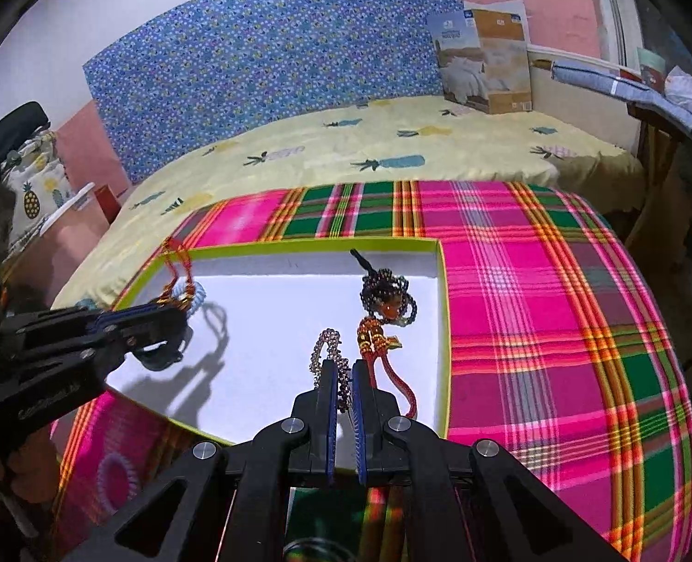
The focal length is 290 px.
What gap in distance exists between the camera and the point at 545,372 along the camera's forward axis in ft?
0.435

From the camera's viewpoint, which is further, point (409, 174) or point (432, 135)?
point (432, 135)

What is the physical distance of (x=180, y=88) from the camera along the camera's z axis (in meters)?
0.932

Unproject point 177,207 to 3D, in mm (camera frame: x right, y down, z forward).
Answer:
(-459, -209, 664)

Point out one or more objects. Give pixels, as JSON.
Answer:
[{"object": "lilac coil hair tie", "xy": [115, 480]}, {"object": "red cord", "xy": [398, 382]}, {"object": "beaded bracelet", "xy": [331, 343]}]

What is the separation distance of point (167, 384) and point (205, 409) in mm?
47

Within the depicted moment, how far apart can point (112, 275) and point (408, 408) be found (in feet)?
2.109

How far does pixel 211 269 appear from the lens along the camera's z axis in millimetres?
255

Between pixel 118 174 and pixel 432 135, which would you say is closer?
pixel 432 135

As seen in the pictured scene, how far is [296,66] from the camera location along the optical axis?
3.377ft

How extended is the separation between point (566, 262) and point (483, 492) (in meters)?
0.221

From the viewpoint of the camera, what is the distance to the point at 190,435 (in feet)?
0.461

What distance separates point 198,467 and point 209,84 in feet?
4.779

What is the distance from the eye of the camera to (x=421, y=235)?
0.817ft

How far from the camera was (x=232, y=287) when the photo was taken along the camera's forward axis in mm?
239

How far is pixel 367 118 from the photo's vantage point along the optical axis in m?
1.018

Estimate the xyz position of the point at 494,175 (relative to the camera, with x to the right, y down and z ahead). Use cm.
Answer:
(30.4, -22.0, 49.7)
